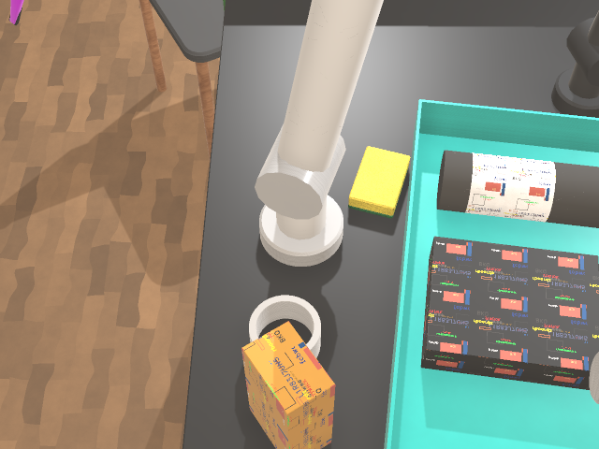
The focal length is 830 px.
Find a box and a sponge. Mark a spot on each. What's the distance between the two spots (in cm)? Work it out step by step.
Box: at (289, 390), depth ≈ 89.9 cm
Sponge: at (379, 181), depth ≈ 124.9 cm
Gap in the image plane ≈ 27.5 cm
Depth gap = 124.9 − 89.9 = 35.0 cm
Total distance = √(gap in the image plane² + depth gap²) = √(27.5² + 35.0²) = 44.5 cm
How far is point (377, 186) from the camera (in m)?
1.243
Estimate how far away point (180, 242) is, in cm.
204.7
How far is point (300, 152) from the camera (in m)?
1.020
